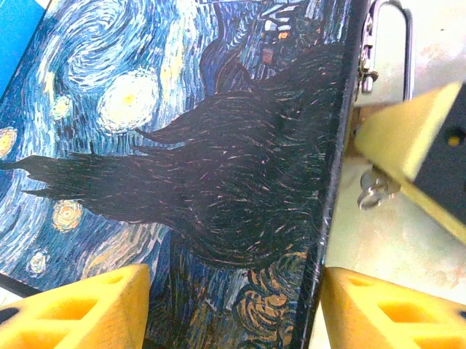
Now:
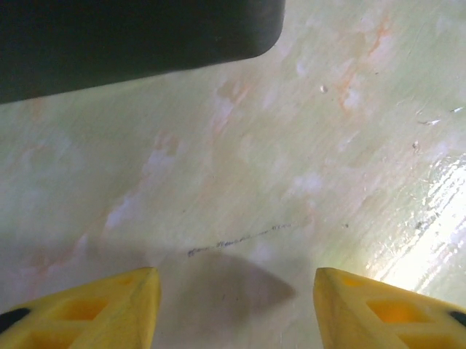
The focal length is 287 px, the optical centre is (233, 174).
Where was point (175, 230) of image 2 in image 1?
out of view
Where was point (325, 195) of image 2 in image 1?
out of view
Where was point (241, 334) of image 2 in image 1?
out of view
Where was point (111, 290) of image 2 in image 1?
on the gripper
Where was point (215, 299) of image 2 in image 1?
out of view
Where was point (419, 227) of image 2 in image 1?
out of view
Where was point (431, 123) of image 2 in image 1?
out of view
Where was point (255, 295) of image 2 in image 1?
out of view
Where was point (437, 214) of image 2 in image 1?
out of view
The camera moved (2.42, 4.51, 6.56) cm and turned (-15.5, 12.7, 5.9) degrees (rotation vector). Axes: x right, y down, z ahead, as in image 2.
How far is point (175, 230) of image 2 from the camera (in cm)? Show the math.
In image 1: out of view, so can't triangulate
Depth ≈ 10.3 cm
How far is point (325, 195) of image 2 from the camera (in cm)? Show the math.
In image 1: out of view, so can't triangulate
Depth ≈ 9.7 cm
